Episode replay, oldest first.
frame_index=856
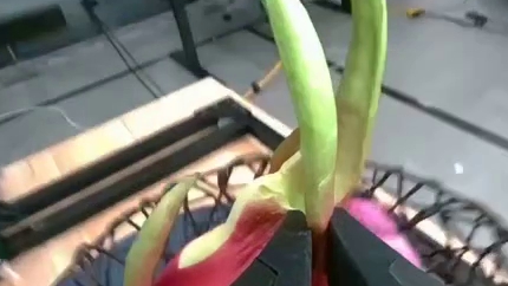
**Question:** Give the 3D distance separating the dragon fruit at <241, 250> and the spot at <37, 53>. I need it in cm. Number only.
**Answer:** 352.2

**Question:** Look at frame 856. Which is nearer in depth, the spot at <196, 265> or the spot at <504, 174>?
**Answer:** spot at <196, 265>

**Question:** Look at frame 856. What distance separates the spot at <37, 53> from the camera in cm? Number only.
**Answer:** 312.7

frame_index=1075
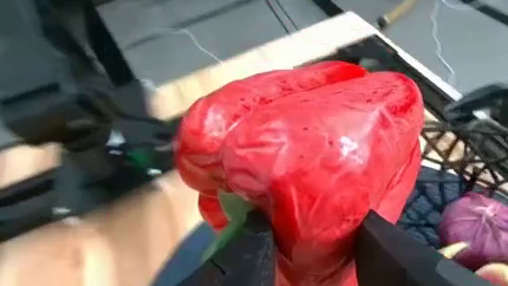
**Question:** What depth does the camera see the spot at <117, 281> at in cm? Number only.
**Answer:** 36.4

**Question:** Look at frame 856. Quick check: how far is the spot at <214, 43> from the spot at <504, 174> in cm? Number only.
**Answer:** 213.8

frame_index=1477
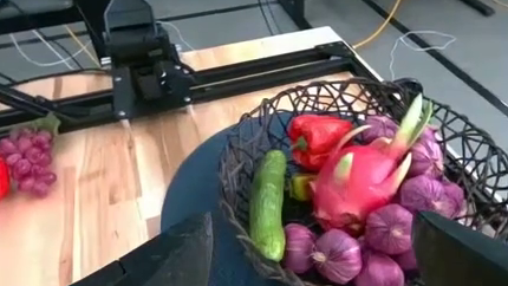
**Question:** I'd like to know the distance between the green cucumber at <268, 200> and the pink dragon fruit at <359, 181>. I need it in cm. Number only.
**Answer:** 9.4

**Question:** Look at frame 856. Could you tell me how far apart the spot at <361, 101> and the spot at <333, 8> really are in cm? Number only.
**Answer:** 326.8

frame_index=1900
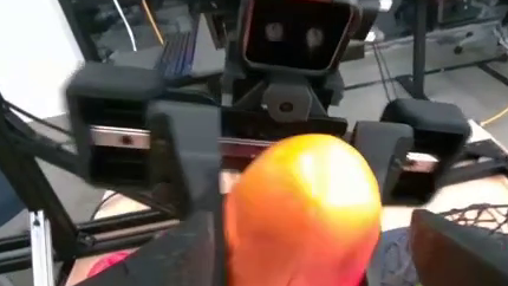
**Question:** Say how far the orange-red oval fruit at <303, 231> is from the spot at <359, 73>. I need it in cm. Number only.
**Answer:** 316.6

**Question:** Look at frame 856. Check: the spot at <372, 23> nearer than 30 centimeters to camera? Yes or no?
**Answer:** Yes.

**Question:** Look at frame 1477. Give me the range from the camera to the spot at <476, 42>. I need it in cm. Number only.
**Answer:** 244.2

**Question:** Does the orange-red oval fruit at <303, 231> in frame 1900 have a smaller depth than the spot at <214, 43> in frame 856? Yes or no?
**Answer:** Yes.

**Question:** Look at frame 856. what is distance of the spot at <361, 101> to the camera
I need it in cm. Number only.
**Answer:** 11.1

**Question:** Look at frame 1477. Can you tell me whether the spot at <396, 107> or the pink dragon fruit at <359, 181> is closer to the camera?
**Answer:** pink dragon fruit at <359, 181>

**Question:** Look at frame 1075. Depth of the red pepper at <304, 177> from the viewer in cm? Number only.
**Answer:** 9.0

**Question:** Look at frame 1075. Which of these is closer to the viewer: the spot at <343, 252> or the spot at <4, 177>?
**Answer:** spot at <343, 252>

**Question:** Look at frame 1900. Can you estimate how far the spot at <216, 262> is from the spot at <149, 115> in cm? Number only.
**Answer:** 6.9

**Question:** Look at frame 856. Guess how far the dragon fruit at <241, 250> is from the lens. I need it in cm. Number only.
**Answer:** 11.7

